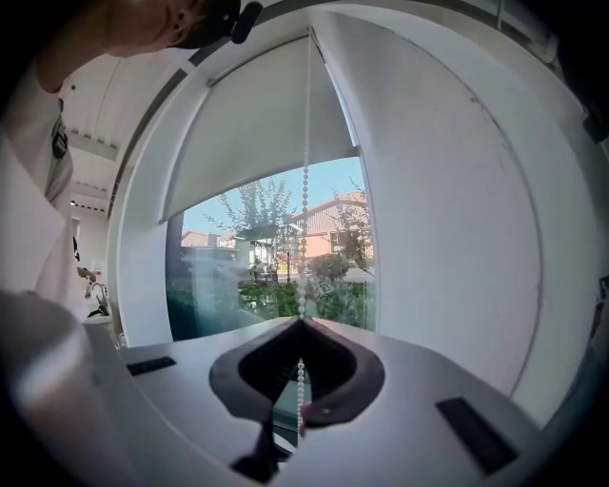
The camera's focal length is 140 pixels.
is point x=250, y=335 closer than 0.04 m to the camera
(1) Yes (2) No
=> (2)
